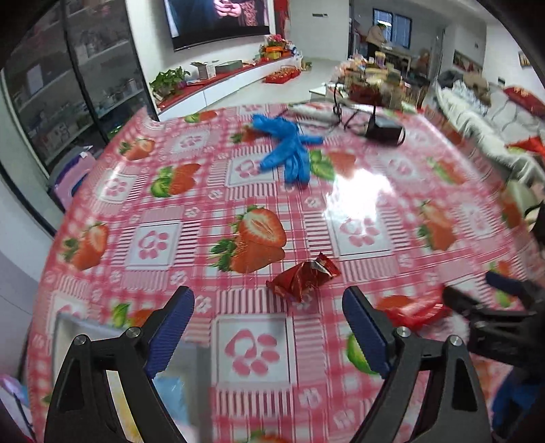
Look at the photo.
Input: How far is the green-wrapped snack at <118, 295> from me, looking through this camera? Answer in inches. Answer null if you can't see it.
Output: null
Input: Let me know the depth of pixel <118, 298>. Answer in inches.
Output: Approx. 7.6 in
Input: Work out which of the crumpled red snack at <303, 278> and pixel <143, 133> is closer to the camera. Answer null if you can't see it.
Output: The crumpled red snack at <303, 278>
